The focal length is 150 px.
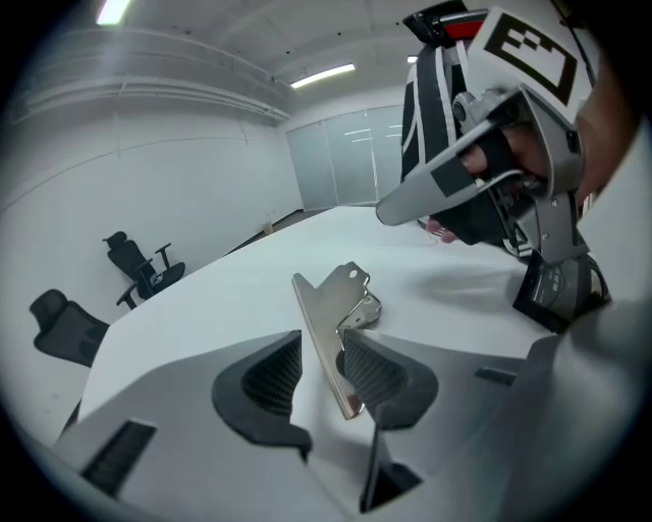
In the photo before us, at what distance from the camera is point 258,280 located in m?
0.263

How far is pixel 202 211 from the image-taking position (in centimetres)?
195.6

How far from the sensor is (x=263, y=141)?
2995mm

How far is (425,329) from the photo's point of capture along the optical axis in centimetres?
13.3

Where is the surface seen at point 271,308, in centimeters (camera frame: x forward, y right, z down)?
(20.1, -7.2, 6.7)

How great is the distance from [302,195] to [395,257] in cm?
455.1

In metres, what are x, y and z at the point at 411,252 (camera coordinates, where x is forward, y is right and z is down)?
(0.256, 0.157, -0.013)

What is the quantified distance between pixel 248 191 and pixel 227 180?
49.7 centimetres

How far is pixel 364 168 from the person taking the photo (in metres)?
3.459

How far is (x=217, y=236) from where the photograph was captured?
7.350ft

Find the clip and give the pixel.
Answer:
(329, 316)

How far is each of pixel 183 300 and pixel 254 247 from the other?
0.216 m

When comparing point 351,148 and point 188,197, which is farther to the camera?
point 351,148

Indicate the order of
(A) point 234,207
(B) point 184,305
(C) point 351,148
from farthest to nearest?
1. (C) point 351,148
2. (A) point 234,207
3. (B) point 184,305

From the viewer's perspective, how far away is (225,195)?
7.604 ft

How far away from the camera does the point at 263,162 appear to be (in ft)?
10.103

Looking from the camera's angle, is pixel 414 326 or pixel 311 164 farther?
pixel 311 164

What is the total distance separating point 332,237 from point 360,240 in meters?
0.072
